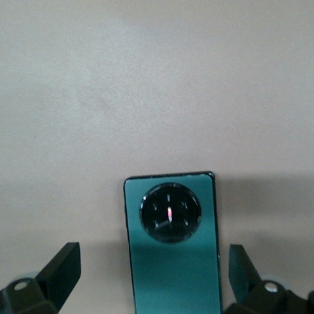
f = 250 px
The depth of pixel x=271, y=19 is 191mm.
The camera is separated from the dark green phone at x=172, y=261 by 200mm.
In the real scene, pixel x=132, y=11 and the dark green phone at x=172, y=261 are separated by 202mm, point to point.
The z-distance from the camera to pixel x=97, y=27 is 207mm.
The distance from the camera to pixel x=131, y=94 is 207mm.
